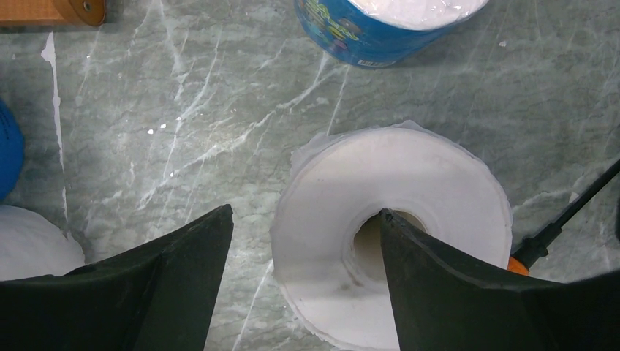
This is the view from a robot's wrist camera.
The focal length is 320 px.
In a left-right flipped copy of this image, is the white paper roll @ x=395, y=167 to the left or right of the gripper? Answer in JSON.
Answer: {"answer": "left"}
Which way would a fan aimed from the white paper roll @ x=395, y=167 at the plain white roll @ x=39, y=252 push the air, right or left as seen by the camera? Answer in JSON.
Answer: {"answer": "left"}
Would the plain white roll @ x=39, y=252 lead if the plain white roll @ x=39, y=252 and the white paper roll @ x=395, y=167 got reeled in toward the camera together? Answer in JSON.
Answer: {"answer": "no"}
